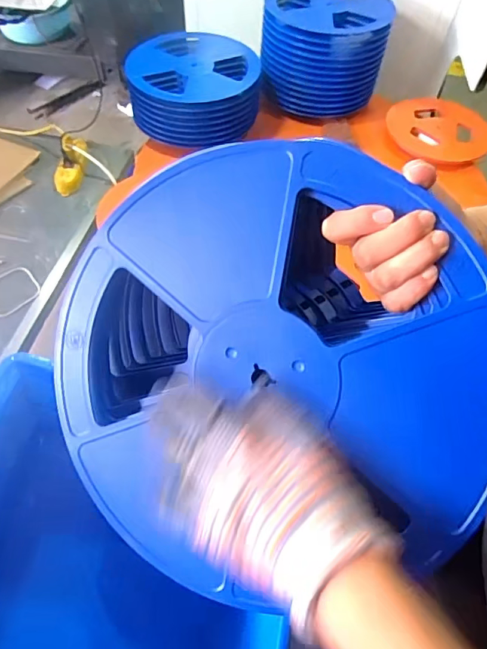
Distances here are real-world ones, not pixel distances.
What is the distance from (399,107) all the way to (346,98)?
0.460 feet

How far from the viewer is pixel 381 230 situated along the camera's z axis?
0.291 meters

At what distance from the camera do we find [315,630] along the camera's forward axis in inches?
10.44

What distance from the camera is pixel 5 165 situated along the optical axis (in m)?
1.141

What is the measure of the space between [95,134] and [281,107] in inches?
43.60

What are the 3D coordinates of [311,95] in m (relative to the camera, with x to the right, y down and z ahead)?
(0.177, -0.598, 1.166)

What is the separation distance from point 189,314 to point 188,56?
39.45 inches

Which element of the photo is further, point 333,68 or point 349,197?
point 333,68

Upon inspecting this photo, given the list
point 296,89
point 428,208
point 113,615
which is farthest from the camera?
point 296,89

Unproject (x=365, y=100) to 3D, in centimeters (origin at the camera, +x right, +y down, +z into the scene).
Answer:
(32.5, -59.7, 118.9)

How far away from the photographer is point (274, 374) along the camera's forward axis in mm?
312

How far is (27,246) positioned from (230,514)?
0.926 m

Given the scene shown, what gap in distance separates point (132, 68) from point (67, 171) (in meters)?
0.293

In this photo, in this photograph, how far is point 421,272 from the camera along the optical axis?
0.289m

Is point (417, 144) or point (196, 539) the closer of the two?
point (196, 539)

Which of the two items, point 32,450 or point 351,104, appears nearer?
point 32,450

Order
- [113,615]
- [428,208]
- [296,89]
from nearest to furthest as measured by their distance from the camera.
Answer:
[428,208] < [113,615] < [296,89]

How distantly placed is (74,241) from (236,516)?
0.891m

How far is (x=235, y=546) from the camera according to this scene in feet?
0.943

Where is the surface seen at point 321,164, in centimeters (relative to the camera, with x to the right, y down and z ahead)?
(5.2, -10.8, 30.3)

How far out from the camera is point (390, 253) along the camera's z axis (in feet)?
0.949

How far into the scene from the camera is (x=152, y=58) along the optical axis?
1.090 metres

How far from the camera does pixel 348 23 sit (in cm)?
104.6
